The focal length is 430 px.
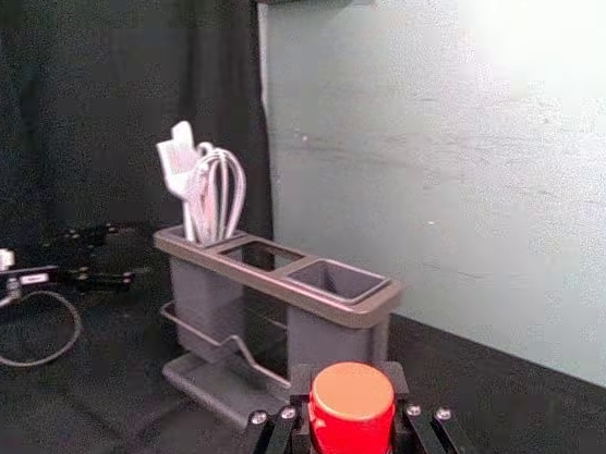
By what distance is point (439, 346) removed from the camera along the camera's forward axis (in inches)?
19.11

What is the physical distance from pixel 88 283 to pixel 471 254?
645 millimetres

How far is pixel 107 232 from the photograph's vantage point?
1.718 feet

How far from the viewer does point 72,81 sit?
29.69 inches

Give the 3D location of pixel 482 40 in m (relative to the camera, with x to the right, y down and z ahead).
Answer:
(0.295, -0.307, 0.687)

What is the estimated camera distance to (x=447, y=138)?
767 mm

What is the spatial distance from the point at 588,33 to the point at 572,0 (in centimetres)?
5.3

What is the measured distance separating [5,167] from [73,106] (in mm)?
150

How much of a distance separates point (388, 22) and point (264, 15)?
11.80 inches

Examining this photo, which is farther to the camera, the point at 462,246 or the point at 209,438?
the point at 462,246

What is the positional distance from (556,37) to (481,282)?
433 millimetres

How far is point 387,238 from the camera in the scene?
0.907 m

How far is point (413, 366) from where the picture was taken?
45.8cm

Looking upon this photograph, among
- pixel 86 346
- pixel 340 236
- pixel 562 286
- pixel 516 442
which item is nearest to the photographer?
pixel 516 442

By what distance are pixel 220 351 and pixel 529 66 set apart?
621 millimetres

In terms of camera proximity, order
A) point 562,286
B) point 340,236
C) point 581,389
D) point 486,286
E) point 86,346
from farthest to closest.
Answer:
point 340,236, point 486,286, point 562,286, point 86,346, point 581,389

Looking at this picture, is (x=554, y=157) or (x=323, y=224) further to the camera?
(x=323, y=224)

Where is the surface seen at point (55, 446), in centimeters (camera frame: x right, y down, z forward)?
(-21.1, 18.8, 37.3)

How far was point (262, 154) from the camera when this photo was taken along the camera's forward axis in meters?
1.034

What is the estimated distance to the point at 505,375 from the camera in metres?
0.437

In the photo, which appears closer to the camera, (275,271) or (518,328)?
(275,271)

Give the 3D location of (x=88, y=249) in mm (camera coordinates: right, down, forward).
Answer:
(-233, 25, 474)

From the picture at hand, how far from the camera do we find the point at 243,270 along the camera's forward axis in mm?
329
